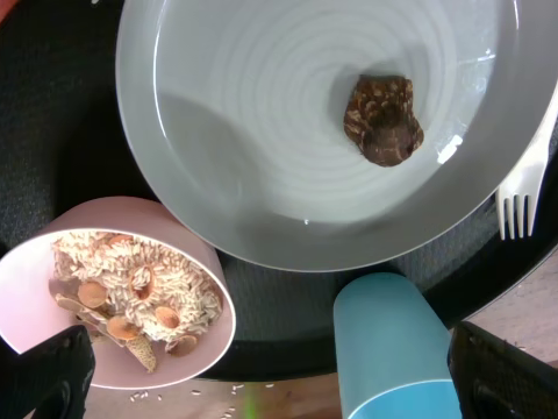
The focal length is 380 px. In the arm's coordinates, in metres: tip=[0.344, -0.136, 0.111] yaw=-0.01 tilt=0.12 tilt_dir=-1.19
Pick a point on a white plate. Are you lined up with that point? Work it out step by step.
White plate: pixel (285, 139)
Going straight down, the gripper lands at: (263, 156)
Offset right in the image: about 0.011 m
Offset up in the image: about 0.010 m
Image right, in the arm's axes = (cos(yaw), sin(yaw)) = (cos(-0.01), sin(-0.01)) = (1.000, -0.010)
Image up, in the arm's axes = (-sin(yaw), cos(yaw)) = (0.010, 1.000)
Move = offset right * image right + offset up * image up = 0.011 * (1.000, -0.010) + 0.010 * (0.010, 1.000) = (0.011, 0.010) m
Target = tip + move = (0.344, -0.136) + (0.011, 0.010) = (0.355, -0.126) m
Distance to move = sqrt(0.011^2 + 0.010^2) = 0.015 m
Lined up (within 0.02 m)? 0.015 < 0.02, so yes
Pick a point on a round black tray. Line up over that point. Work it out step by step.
Round black tray: pixel (29, 163)
Going straight down, the gripper lands at: (263, 156)
Offset right in the image: about -0.116 m
Offset up in the image: about -0.002 m
Image right, in the arm's axes = (cos(yaw), sin(yaw)) = (cos(-0.01), sin(-0.01)) = (1.000, -0.010)
Image up, in the arm's axes = (-sin(yaw), cos(yaw)) = (0.010, 1.000)
Move = offset right * image right + offset up * image up = -0.116 * (1.000, -0.010) + (-0.002) * (0.010, 1.000) = (-0.116, -0.001) m
Target = tip + move = (0.344, -0.136) + (-0.116, -0.001) = (0.228, -0.137) m
Distance to move = sqrt((-0.116)^2 + (-0.001)^2) = 0.116 m
Lined up before moving (within 0.02 m)? 0.116 >= 0.02, so no
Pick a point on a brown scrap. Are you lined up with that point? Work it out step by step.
Brown scrap: pixel (383, 116)
Going straight down, the gripper lands at: (263, 156)
Offset right in the image: about 0.051 m
Offset up in the image: about 0.028 m
Image right, in the arm's axes = (cos(yaw), sin(yaw)) = (cos(-0.01), sin(-0.01)) = (1.000, -0.010)
Image up, in the arm's axes = (-sin(yaw), cos(yaw)) = (0.010, 1.000)
Move = offset right * image right + offset up * image up = 0.051 * (1.000, -0.010) + 0.028 * (0.010, 1.000) = (0.051, 0.027) m
Target = tip + move = (0.344, -0.136) + (0.051, 0.027) = (0.395, -0.109) m
Distance to move = sqrt(0.051^2 + 0.027^2) = 0.058 m
Lined up (within 0.02 m)? 0.058 >= 0.02, so no
